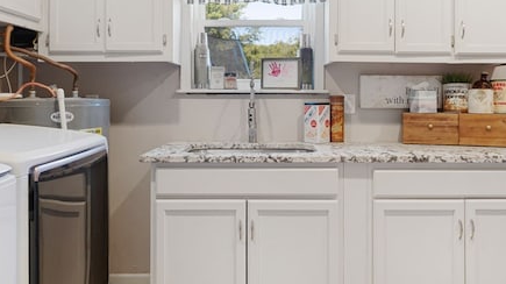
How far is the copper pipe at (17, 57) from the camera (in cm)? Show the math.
Edges: (6, 26), (34, 82)
Physical size ≈ 28.9 cm
Size in the image = √((34 - 6)² + (82 - 26)²) = 63 px
Focal length ≈ 450 px
Depth = focal length · physical size / size in the image = 450 · 28.9 / 63 = 206.4 cm
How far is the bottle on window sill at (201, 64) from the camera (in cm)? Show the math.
Edges: (202, 32), (202, 89)
Physical size ≈ 34.4 cm
Size in the image = 89 - 32 = 57 px
Depth = focal length · physical size / size in the image = 450 · 34.4 / 57 = 271.6 cm
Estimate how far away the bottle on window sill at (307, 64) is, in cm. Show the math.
Edges: (305, 33), (306, 89)
Physical size ≈ 34.1 cm
Size in the image = √((306 - 305)² + (89 - 33)²) = 56 px
Depth = focal length · physical size / size in the image = 450 · 34.1 / 56 = 274.0 cm
